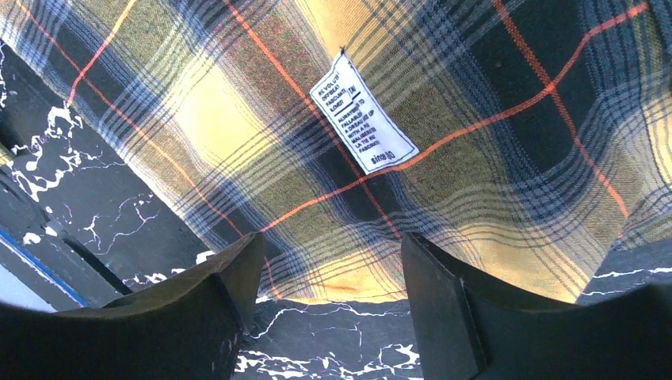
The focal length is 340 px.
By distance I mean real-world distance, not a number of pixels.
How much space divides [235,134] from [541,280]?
0.162 meters

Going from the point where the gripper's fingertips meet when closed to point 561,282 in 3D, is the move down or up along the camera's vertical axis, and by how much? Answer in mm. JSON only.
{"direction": "down", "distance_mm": 20}

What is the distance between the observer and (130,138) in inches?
8.09

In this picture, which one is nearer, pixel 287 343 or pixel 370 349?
pixel 370 349

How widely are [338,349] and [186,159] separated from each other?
0.182 meters

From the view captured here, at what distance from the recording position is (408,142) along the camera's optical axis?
5.29 inches

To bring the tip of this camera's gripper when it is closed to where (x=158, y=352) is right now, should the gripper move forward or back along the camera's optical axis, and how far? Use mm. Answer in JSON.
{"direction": "back", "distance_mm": 88}

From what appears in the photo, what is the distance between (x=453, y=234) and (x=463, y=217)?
0.043 ft

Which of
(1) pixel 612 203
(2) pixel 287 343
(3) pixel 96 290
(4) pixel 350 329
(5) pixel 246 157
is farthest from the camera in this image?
(3) pixel 96 290

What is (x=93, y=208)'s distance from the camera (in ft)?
0.862

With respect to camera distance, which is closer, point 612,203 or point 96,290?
point 612,203

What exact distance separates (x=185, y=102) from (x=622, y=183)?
0.199 meters

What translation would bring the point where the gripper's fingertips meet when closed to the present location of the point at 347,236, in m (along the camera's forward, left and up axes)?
(0.046, -0.014, -0.007)

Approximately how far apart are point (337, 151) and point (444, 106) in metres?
0.063

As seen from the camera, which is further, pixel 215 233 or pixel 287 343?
pixel 287 343

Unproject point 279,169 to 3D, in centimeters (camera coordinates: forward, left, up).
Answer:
(18.5, 3.1, 1.3)

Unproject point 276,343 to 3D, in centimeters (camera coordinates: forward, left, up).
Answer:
(28.9, 5.0, -12.7)

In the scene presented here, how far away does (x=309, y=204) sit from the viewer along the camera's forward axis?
0.192m

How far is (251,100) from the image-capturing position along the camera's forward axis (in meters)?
0.169

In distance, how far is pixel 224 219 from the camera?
0.221 meters

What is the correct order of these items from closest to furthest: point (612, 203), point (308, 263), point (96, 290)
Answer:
point (612, 203), point (308, 263), point (96, 290)

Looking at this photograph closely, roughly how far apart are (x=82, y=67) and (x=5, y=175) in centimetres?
16.9

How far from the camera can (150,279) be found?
293 millimetres

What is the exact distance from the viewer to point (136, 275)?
296 mm

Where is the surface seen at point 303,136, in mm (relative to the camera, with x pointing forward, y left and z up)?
(171, 16, 28)

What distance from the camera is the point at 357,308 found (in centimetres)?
23.7

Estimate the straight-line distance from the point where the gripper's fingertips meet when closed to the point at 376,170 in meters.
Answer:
0.039
